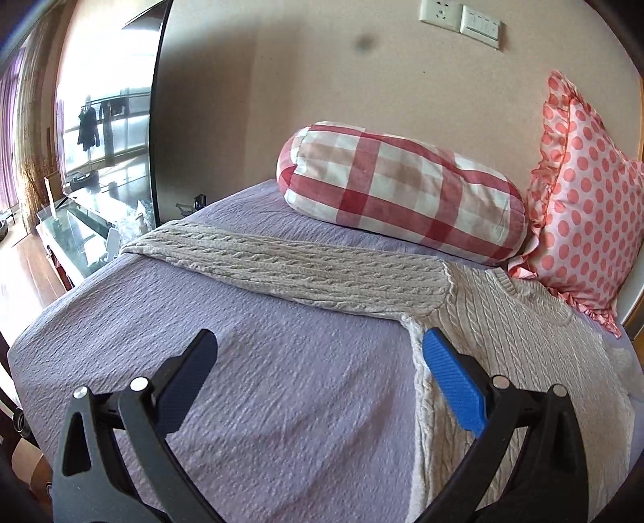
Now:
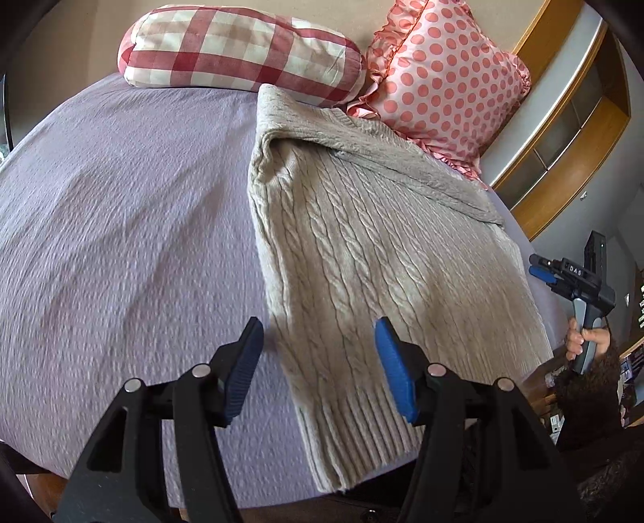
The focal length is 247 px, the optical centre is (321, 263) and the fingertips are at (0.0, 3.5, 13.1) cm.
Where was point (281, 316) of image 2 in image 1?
out of view
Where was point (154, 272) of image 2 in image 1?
[308, 488]
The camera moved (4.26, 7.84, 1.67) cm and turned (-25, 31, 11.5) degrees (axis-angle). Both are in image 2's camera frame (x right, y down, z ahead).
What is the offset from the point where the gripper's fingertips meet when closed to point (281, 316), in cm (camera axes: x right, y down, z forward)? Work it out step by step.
Match in image 1: out of view, so can't triangulate
Depth by eye ~ 12.5 cm
Right of the camera = (x - centre x) * depth / focal length = (281 - 321) * 12.5 / 247 = -2.0 cm
Down from the camera = (y - centre y) * depth / focal length = (316 - 263) * 12.5 / 247 = 2.7 cm
Offset = (right, down, depth) - fingertips = (-2.0, 2.7, 12.5) - (0.0, 3.5, 13.1) = (-2.0, -0.8, -0.6) cm
If I closed now, would that point be between the fingertips? maybe
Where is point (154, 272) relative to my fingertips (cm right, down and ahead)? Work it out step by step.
Match in image 1: (308, 488)
Lens distortion: too large to triangulate
Depth by eye ~ 11.5 cm
Right of the camera ~ -9.4 cm
Down from the camera ~ 0.5 cm
Offset = (right, down, depth) - fingertips = (-9.4, 0.5, 11.5) - (0.0, 3.5, 13.1) = (-9.4, -3.0, -1.6) cm
If I closed now, would that point be between the fingertips? no
